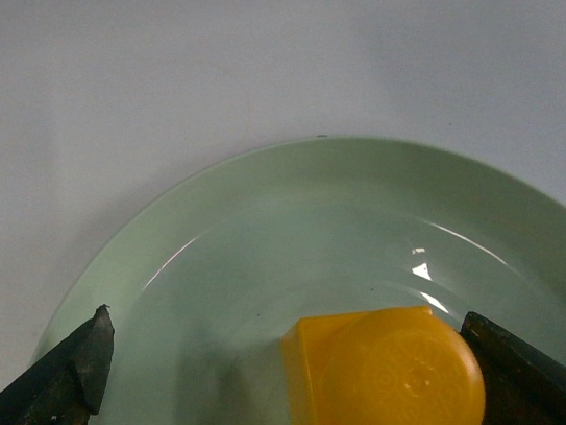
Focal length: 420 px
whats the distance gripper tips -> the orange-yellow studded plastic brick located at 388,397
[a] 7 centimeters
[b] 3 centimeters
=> b
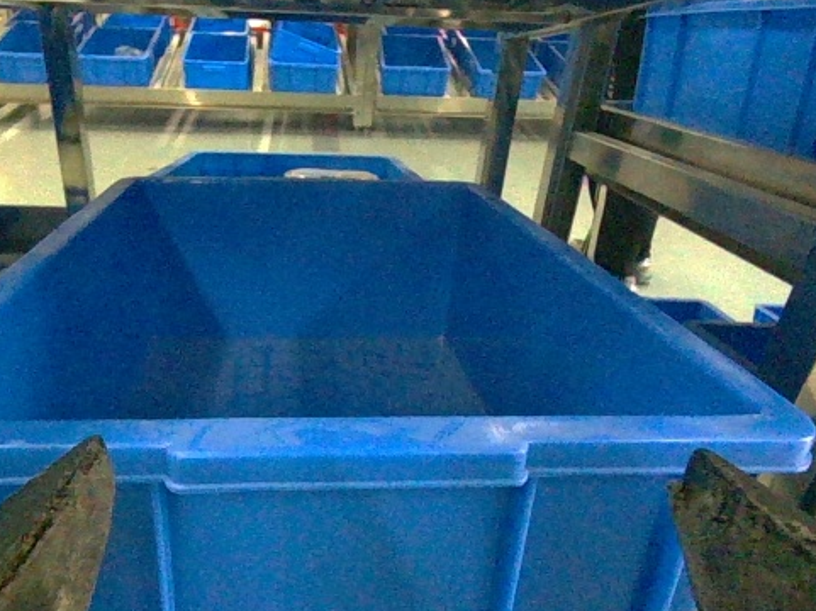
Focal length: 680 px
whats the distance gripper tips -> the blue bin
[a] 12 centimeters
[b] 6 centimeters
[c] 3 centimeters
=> a
